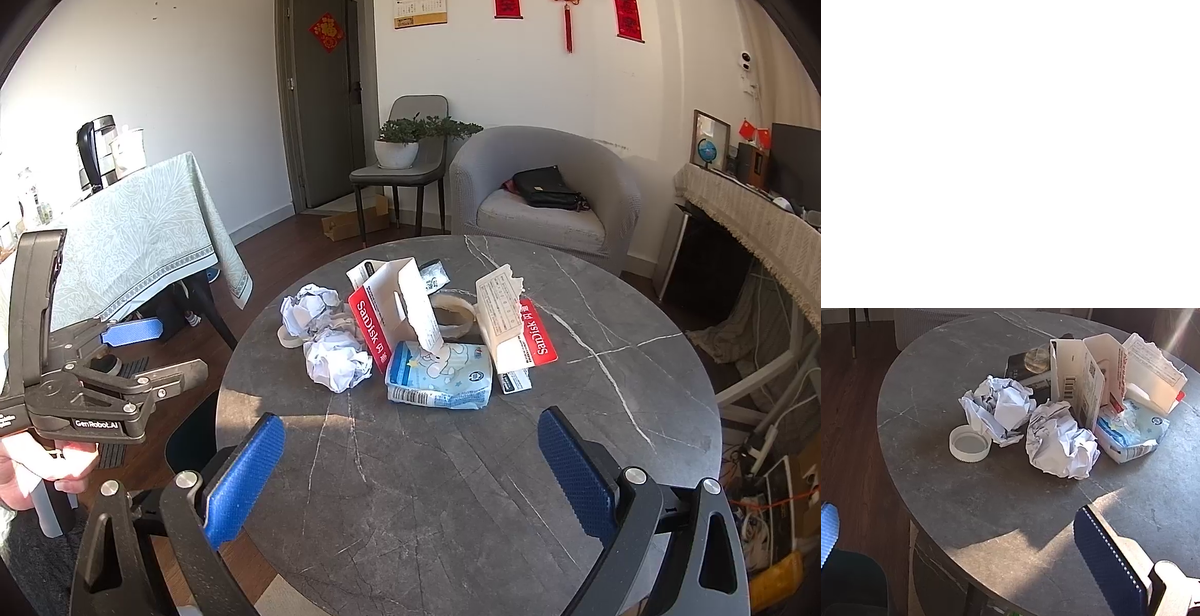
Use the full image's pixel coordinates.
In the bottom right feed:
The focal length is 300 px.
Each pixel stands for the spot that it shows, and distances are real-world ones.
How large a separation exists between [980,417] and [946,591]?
16.71 inches

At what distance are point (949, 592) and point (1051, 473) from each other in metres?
0.394

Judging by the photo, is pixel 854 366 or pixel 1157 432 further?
pixel 854 366

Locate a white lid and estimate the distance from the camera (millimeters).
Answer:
(969,443), 224 millimeters

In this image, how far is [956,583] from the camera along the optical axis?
522 mm

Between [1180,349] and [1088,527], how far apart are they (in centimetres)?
175.9

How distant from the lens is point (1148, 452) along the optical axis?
258mm

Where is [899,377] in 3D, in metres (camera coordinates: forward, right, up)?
(0.273, -0.110, 0.083)

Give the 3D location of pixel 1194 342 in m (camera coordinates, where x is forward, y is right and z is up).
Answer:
(1.310, 1.051, 0.589)

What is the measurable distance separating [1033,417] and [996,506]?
0.067m

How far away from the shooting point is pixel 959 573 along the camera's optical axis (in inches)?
6.59

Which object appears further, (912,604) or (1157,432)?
(912,604)

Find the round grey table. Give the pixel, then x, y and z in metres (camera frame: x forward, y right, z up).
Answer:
[1173, 512], at (0.214, 0.135, -0.045)

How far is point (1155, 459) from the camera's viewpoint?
0.253 metres

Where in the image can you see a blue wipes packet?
(1132, 430)

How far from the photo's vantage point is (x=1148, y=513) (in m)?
0.210

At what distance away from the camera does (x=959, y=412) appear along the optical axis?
252 mm

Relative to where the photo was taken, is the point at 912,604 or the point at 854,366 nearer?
the point at 912,604

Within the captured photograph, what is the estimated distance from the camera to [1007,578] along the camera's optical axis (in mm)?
162

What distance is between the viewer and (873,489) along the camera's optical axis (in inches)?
30.30
